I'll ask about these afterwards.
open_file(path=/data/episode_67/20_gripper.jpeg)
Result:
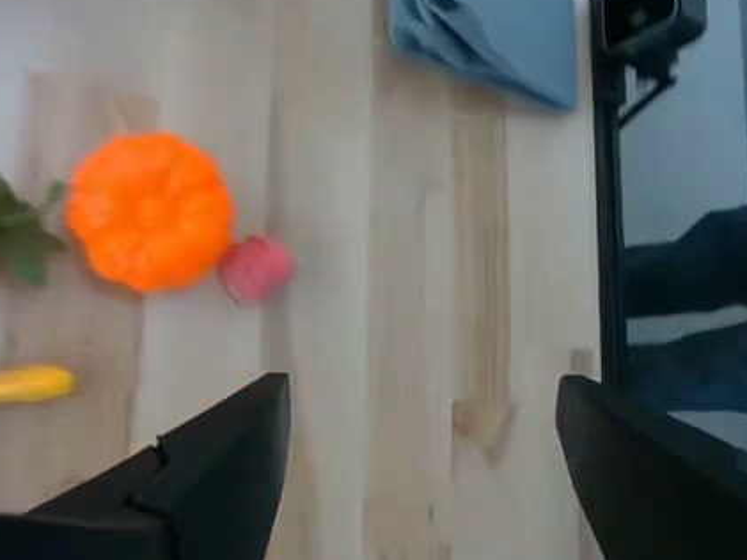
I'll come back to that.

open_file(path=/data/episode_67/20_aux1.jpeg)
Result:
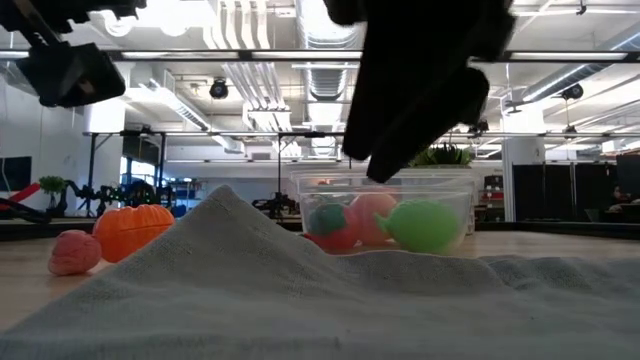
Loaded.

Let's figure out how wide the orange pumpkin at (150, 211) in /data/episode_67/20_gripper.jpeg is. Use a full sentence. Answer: The true width of the orange pumpkin at (150, 211) in /data/episode_67/20_gripper.jpeg is 5.0 centimeters.
